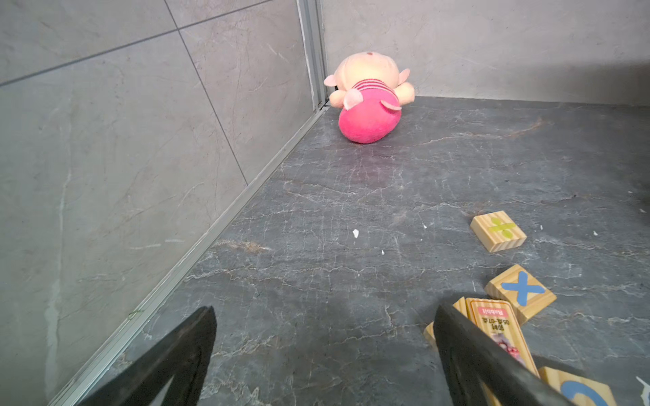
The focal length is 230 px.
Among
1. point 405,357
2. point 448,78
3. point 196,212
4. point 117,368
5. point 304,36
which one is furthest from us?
point 304,36

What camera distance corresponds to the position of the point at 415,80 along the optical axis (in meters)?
0.456

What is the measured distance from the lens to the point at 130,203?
24.7cm

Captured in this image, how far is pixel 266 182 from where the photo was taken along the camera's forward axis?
0.324m

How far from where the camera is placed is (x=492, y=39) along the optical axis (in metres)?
0.372

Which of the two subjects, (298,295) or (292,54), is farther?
(292,54)

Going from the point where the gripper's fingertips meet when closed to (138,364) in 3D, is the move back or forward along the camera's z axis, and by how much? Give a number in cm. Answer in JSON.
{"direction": "back", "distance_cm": 3.2}

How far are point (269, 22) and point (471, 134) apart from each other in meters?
0.361

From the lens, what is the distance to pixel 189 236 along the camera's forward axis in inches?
12.42

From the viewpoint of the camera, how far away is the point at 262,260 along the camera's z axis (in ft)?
0.774

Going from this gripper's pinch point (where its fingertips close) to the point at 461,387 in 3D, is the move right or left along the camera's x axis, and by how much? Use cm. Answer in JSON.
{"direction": "right", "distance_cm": 4.7}

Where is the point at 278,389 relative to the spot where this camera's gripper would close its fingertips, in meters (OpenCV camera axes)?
(-0.033, 0.079, 0.065)

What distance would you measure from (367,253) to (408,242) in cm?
4.2

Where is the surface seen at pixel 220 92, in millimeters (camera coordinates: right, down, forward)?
(-146, -132, 318)

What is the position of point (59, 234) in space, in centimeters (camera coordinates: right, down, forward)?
(-23.7, 3.5, 20.3)

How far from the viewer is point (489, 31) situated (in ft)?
1.206

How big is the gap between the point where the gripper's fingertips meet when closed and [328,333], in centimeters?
10.1

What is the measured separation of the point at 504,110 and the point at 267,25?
1.331 feet

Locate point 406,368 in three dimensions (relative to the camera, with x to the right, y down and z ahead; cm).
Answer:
(5.7, 11.4, 15.8)

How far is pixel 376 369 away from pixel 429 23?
0.479 m

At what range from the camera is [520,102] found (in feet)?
1.229

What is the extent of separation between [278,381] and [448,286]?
15.0cm

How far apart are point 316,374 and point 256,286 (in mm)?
89

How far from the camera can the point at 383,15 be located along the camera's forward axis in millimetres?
418

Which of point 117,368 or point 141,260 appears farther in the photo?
point 141,260

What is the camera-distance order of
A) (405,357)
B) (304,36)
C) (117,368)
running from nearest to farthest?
1. (405,357)
2. (117,368)
3. (304,36)

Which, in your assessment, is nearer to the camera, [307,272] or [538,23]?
[307,272]
